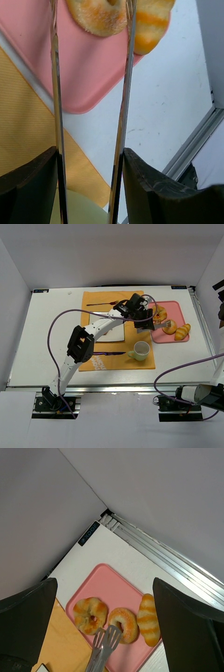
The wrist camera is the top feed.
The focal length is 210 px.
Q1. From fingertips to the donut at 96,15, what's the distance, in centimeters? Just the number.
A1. 14.3

